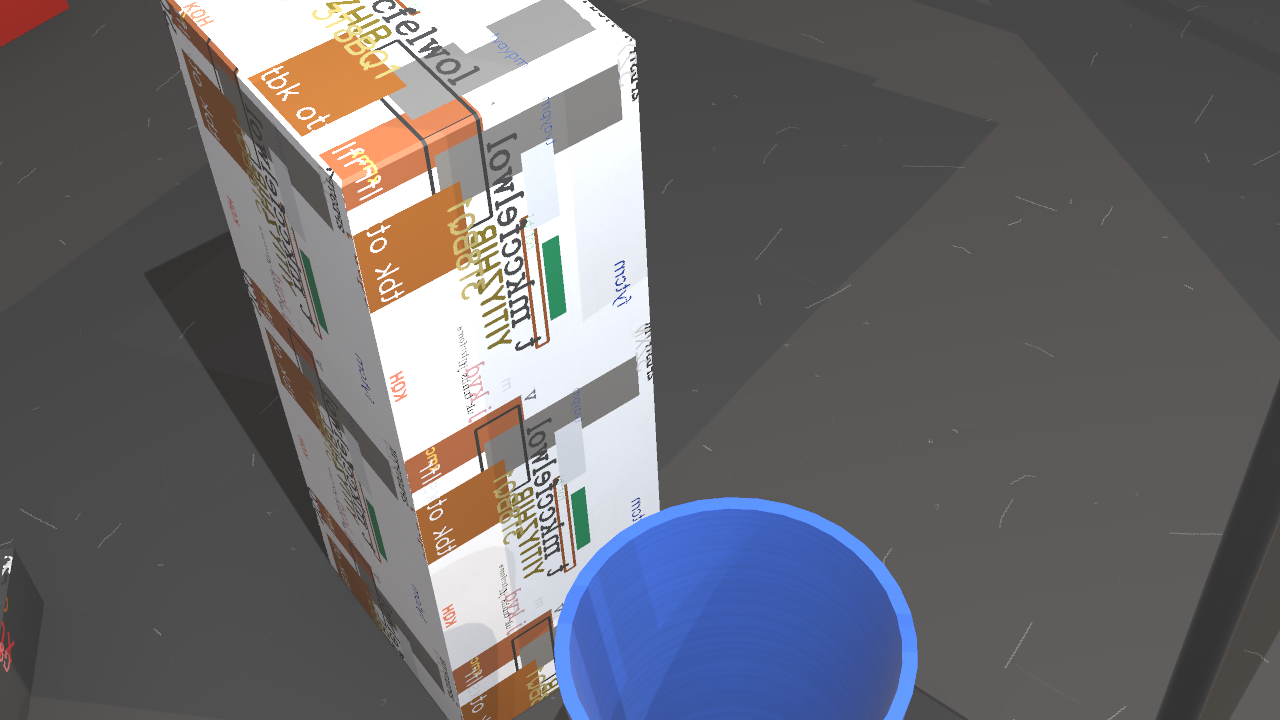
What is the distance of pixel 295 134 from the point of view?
0.318 m

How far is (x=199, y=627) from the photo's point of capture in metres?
0.490

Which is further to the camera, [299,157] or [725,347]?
[725,347]

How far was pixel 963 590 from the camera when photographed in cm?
48.8

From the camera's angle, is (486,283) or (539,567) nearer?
(486,283)

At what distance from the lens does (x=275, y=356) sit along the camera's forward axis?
42.6cm

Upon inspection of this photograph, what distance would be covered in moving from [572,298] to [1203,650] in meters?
0.144

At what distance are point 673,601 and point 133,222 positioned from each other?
11.49 inches

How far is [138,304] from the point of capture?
572 millimetres

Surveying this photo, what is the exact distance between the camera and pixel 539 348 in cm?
37.3

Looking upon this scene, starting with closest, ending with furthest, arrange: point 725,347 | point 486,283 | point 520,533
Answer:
point 486,283 < point 520,533 < point 725,347

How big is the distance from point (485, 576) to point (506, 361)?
0.069 m

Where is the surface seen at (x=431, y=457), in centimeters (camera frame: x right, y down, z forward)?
(-4.4, 2.1, 37.4)

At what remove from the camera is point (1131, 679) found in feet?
1.534

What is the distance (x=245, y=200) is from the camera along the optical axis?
1.225ft

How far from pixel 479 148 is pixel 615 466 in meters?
0.118

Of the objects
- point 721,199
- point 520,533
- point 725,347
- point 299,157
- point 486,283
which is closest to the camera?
point 299,157

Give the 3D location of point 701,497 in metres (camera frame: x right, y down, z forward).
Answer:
(0.018, 0.040, 0.512)

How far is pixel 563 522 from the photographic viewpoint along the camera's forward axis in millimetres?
422

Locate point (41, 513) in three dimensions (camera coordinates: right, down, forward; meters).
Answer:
(-0.176, 0.045, 0.518)

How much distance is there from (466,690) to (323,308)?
4.93 inches

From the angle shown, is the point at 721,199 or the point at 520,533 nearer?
the point at 520,533

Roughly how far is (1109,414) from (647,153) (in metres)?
0.183
